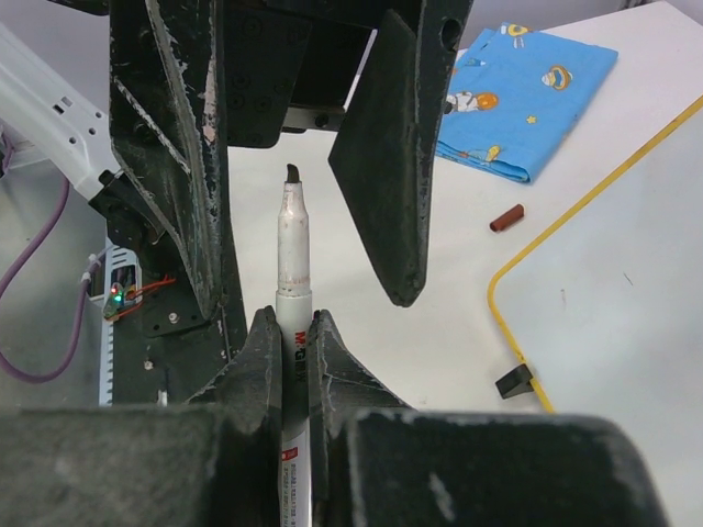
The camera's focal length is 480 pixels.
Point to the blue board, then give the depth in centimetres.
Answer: not visible
From the camera's point of view, how much farther is the spot at pixel x=90, y=77 than the small red cap at x=505, y=217 in centimetres? No need to be exact.
Answer: 12
Less than 30cm between the lens and the white marker at x=293, y=242?
Answer: yes
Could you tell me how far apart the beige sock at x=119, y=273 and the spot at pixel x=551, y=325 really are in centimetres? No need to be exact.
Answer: not in view
